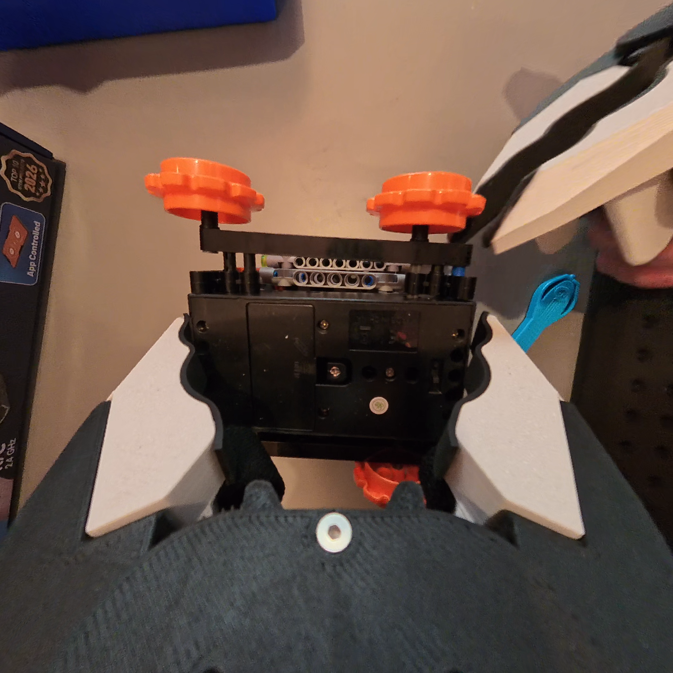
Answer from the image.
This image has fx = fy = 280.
> distance from camera to pixel (624, 317)?
A: 3.7 inches B: 7.5 inches
B
> Pixel (401, 97) or pixel (227, 365): which one is farther away from the camera?
A: pixel (227, 365) B: pixel (401, 97)
B
> How much distance lies between pixel (624, 317) and pixel (39, 91), point to point?
A: 17.9 inches B: 12.4 inches
A
> Taking depth into account, what's the distance between pixel (266, 86) and pixel (401, 97)?
A: 3.9 inches B: 6.8 inches
A
> i need the depth for pixel (39, 91)
A: 8.4 inches B: 13.5 inches
A
> What is the Euclidean distance between pixel (306, 101) and pixel (192, 458)?
A: 4.0 inches B: 15.3 inches C: 6.2 inches D: 9.8 inches
D
> Estimate the distance between the camera and pixel (266, 86).
A: 8.2 inches B: 15.0 inches
A
